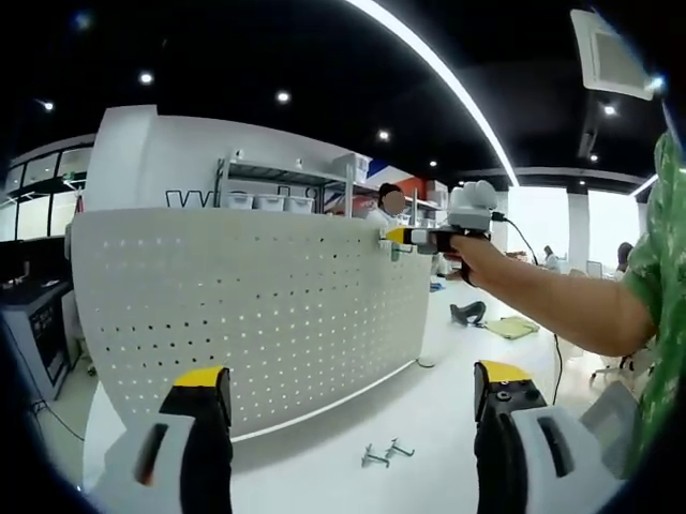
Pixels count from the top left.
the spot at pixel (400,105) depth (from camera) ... 98 in
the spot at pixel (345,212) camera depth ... 106 in
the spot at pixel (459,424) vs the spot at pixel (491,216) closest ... the spot at pixel (491,216)
